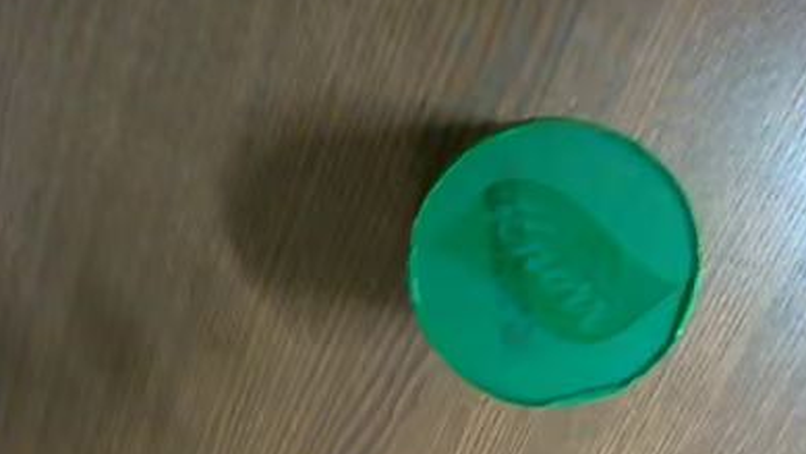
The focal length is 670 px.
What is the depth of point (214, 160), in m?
0.232
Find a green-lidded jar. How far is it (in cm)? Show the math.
Pixel: (556, 245)
Opposite edges: (451, 366), (656, 161)
Size in pixels = √((656 - 451)² + (366 - 161)²) = 290 px
Real size ≈ 6.4 cm
Distance from the camera = focal length · real size / size in pixels = 670 · 6.4 / 290 = 14.8 cm
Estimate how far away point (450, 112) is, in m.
0.224
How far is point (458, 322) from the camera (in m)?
0.155
